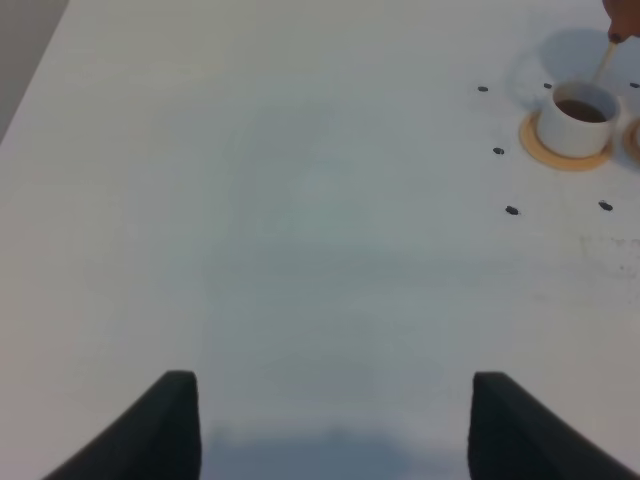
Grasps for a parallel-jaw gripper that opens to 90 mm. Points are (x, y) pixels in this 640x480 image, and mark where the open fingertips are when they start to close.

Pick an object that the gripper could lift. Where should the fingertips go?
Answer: [[523, 116], [623, 146]]

